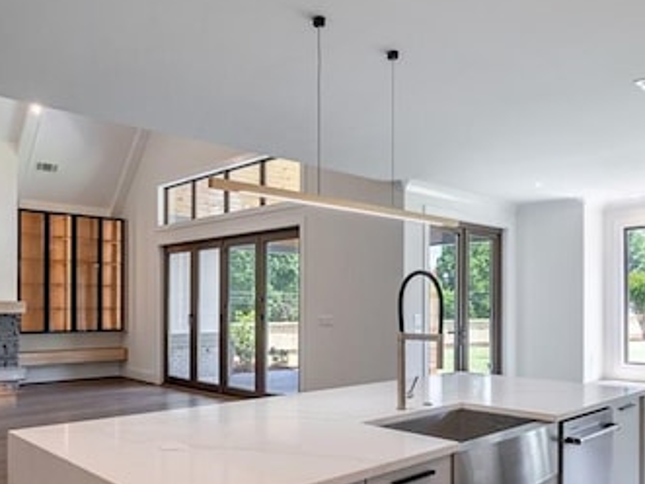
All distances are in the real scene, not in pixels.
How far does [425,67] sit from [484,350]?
192 inches

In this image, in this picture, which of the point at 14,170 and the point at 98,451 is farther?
the point at 14,170

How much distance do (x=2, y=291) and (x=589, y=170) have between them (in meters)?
7.50

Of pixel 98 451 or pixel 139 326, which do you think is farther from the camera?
pixel 139 326

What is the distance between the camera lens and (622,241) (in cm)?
792

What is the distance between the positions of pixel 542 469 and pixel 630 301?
244 inches

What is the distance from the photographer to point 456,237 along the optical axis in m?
7.22

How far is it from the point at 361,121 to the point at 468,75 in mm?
994

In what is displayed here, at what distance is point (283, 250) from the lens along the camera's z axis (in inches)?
298

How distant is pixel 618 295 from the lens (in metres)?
7.91

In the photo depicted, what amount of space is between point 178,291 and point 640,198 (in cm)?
632

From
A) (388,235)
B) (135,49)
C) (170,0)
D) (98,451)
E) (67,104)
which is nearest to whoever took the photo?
(98,451)

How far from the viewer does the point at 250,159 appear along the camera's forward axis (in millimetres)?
7877

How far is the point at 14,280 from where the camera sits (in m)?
8.30

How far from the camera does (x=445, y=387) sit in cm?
330

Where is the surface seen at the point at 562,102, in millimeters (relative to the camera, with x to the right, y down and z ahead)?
(1505, -869, 4072)

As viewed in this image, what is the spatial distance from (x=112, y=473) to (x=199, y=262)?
23.8 feet

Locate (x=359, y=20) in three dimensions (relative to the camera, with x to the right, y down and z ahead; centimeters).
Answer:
(16, -100, 286)

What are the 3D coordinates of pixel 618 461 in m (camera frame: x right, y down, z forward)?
(1.49, 1.12, 3.10)

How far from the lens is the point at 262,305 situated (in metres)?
7.73

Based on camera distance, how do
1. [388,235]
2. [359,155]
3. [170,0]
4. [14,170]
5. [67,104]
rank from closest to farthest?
[170,0]
[67,104]
[359,155]
[388,235]
[14,170]

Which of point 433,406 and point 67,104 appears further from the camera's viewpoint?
point 67,104

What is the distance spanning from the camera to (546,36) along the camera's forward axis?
10.1ft
